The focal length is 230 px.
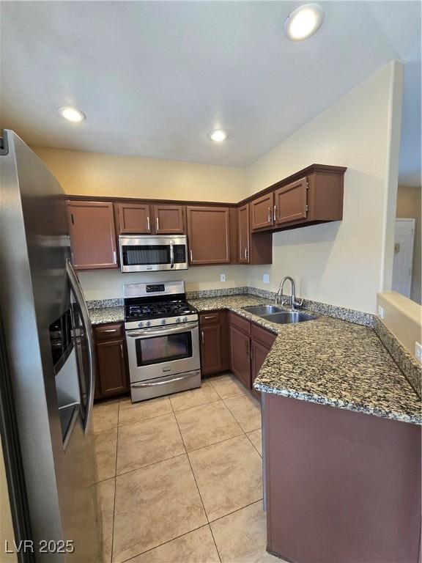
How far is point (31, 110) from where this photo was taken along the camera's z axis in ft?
6.31

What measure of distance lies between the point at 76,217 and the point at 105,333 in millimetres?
1294

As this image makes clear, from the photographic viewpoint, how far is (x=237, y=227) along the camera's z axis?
124 inches

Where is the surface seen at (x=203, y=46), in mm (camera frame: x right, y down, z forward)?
(-47, -1420, 1395)

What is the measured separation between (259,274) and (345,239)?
55.1 inches

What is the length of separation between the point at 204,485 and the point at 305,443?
3.12 feet

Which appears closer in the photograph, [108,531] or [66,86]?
[108,531]

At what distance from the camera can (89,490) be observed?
1063 millimetres

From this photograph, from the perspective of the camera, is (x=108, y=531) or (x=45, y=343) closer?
(x=45, y=343)

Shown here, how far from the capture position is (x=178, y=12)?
1.19 meters

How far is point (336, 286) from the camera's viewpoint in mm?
2070

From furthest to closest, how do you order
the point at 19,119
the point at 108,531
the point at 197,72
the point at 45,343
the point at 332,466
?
the point at 19,119 > the point at 197,72 > the point at 108,531 > the point at 332,466 > the point at 45,343

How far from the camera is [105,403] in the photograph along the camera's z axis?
8.27 ft

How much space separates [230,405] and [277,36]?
291cm

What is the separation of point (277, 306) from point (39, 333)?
94.4 inches

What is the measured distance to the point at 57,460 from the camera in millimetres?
687

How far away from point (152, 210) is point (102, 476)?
8.16 feet

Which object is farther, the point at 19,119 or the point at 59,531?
the point at 19,119

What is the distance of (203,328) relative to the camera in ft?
9.07

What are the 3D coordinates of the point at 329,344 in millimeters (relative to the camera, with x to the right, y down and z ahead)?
(763, 409, 1487)

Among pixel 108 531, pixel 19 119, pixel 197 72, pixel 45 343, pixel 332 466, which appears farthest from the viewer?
pixel 19 119

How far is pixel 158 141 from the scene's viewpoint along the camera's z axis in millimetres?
2553

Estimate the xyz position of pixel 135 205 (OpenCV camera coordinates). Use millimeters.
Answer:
(-870, -879, 2672)
